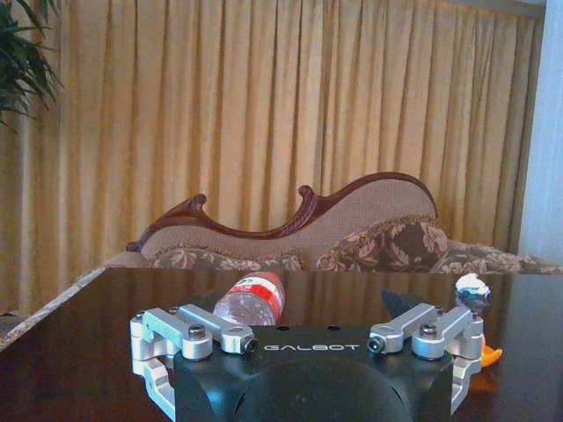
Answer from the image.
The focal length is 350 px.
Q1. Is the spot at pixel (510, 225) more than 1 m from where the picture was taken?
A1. yes

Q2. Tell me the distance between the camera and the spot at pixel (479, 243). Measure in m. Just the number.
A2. 2.70

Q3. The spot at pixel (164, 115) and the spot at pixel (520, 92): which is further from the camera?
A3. spot at pixel (520, 92)

